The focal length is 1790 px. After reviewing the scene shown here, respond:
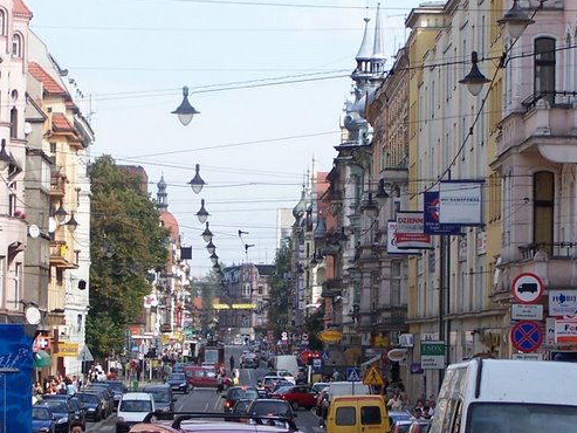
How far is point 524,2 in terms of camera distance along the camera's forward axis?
153 feet

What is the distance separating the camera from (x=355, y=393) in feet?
191

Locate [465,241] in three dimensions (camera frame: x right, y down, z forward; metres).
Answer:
(6.66, 0.95, 67.41)

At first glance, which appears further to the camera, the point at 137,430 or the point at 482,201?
the point at 482,201

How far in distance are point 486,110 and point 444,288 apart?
30.6 ft

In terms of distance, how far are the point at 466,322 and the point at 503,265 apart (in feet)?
55.3

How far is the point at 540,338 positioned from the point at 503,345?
2214 centimetres

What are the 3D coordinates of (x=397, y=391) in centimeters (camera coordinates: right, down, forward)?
(457, 734, 7503)

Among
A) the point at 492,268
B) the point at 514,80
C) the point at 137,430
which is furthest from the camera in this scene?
the point at 492,268

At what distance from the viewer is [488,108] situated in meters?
62.1

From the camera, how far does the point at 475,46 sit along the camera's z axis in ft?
213

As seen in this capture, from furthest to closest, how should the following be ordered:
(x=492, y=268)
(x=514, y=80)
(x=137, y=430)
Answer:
(x=492, y=268) > (x=514, y=80) > (x=137, y=430)

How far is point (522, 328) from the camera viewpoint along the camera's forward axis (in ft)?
111

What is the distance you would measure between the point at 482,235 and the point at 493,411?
46.2 metres

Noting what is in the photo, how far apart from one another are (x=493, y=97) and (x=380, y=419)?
15.9 m

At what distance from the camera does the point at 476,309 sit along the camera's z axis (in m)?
63.7

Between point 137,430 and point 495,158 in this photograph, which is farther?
point 495,158

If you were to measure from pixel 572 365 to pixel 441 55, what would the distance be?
59881 mm

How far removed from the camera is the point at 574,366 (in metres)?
17.2

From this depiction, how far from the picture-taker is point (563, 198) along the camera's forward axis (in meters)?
47.3

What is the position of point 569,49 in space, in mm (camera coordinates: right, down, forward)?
(7245, -4301, 46142)

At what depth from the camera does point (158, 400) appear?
236 ft
